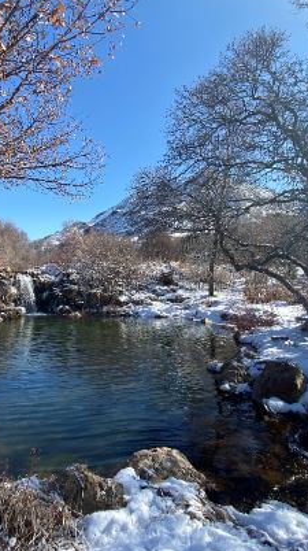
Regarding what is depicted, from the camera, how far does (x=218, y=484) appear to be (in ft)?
21.3

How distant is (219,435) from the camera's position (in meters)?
8.63

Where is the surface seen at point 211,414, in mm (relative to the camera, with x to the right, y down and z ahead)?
(1290, 3140, 9836)

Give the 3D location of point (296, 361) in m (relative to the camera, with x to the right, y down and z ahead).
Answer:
(3.73, 2.23, 11.44)

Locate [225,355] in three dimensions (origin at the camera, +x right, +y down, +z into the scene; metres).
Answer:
(2.64, 2.98, 16.14)

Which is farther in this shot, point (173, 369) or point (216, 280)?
point (216, 280)

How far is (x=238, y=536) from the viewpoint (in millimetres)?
4358

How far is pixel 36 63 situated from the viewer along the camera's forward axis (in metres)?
3.68

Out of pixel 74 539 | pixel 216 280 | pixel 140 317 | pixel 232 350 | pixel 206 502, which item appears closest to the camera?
pixel 74 539

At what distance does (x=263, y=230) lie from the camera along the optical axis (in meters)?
16.3

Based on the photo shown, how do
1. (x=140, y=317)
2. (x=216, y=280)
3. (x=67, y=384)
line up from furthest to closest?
(x=216, y=280)
(x=140, y=317)
(x=67, y=384)

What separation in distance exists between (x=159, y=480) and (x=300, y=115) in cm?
1220

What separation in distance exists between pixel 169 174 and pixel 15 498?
11.8m

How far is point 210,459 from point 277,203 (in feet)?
30.9

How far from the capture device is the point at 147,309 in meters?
31.2

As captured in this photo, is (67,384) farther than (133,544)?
Yes

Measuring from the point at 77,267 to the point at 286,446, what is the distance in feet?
107

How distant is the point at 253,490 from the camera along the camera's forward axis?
251 inches

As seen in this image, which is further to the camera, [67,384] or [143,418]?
[67,384]

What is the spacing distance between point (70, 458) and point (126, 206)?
988 cm

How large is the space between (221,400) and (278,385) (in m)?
1.58

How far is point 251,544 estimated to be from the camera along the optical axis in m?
4.20

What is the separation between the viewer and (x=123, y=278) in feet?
126
